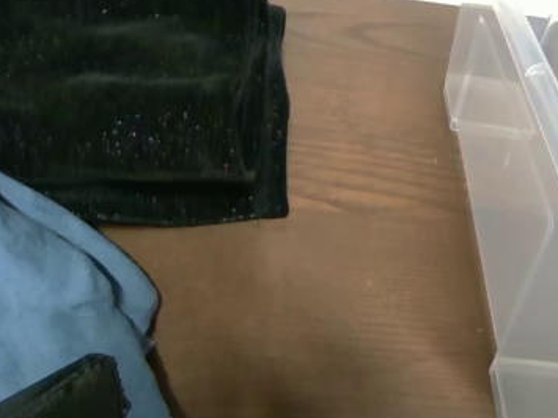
From the viewpoint of this photo, pixel <139, 203> is 0.30 m away.
From the viewpoint of this photo, pixel <71, 165> is 0.30 m away.
From the viewpoint of this photo, pixel <343, 203> is 0.33 m away.
From the viewpoint of this photo, pixel <356, 137> is 0.38 m away.
From the viewpoint of this photo, pixel <208, 313> is 0.27 m away.
From the viewpoint of this photo, pixel <76, 250> is 0.24 m away.
The range from the camera to pixel <472, 73> is 0.33 m.
distance from pixel <356, 137> to pixel <139, 203> is roughly 0.16 m
